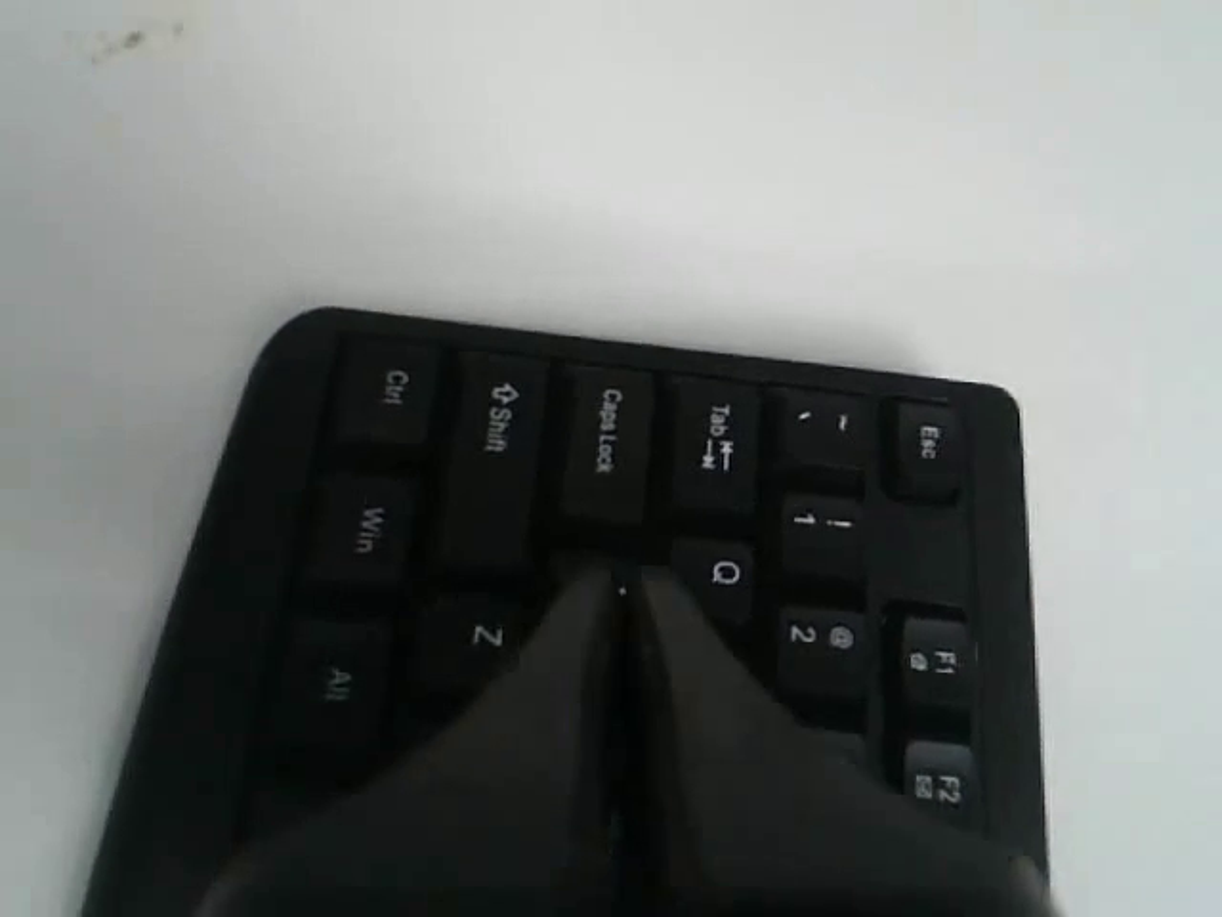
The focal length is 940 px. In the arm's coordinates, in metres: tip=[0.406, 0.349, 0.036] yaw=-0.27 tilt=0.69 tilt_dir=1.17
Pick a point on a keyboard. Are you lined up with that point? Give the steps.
Keyboard: at (422, 472)
Going straight down, the gripper lands at: (583, 698)
Offset right in the image ≈ -0.029 m
Offset up in the image ≈ 0.034 m
Image right, in the arm's axes = (cos(yaw), sin(yaw)) = (cos(-0.27), sin(-0.27)) = (0.964, -0.267)
Image up, in the arm's axes = (-sin(yaw), cos(yaw)) = (0.267, 0.964)
Move = offset right × image right + offset up × image up = -0.029 × (0.964, -0.267) + 0.034 × (0.267, 0.964) = (-0.019, 0.041) m
Goal = tip + move = (0.406, 0.349) + (-0.019, 0.041) = (0.387, 0.390) m
Length of the move = √((-0.019)² + 0.041²) = 0.045 m
Lined up (within 0.02 m)? 0.045 ≥ 0.02, so no
